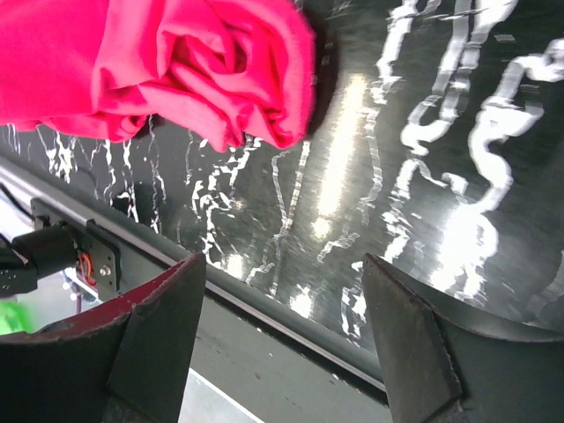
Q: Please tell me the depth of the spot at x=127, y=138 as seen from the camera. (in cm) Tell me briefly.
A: 34.9cm from the camera.
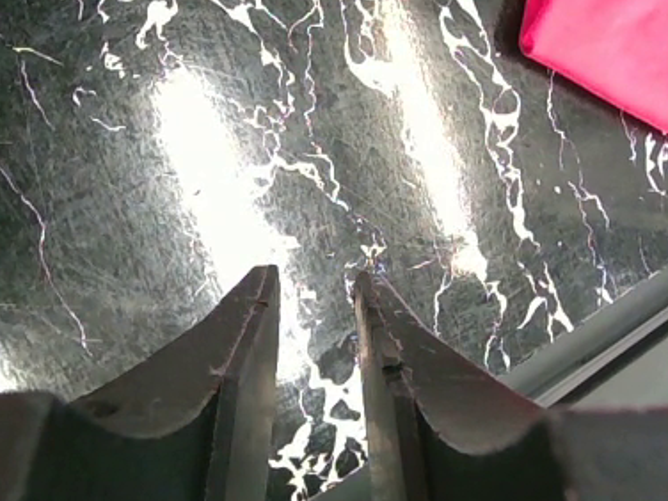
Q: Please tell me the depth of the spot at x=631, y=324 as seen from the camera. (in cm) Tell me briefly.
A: 43.0cm from the camera.
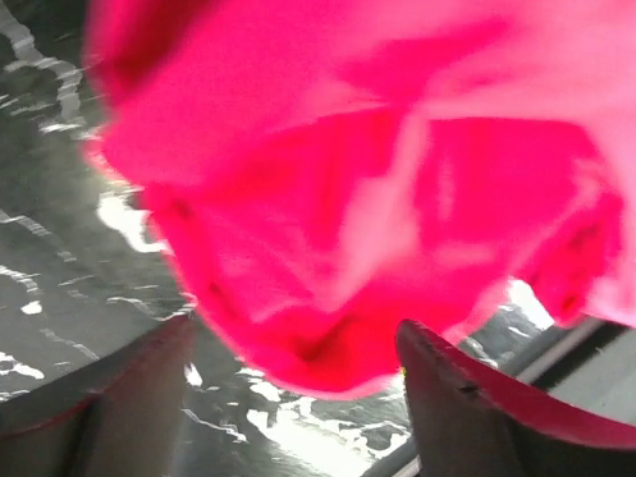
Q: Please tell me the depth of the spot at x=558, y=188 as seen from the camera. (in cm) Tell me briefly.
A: 14.8cm from the camera.
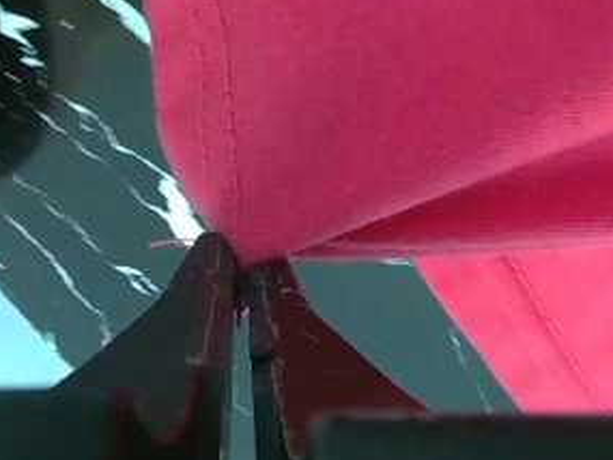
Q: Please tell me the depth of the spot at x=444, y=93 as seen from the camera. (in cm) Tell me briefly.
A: 13.6cm from the camera.
